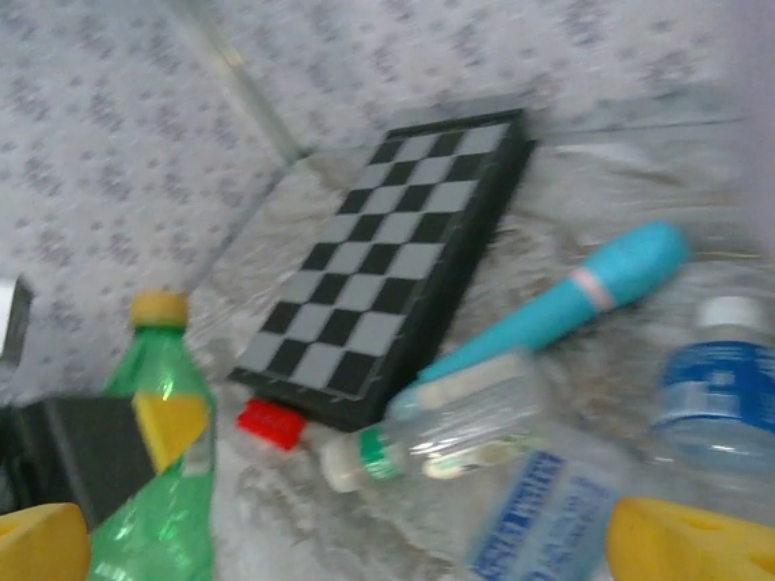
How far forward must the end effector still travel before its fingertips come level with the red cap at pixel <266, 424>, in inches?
12.8 inches
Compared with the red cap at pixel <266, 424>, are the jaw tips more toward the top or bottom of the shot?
bottom
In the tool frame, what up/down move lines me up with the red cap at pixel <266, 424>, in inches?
down 8.3 inches
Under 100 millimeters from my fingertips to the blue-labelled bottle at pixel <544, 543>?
no
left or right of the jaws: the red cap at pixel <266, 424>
left
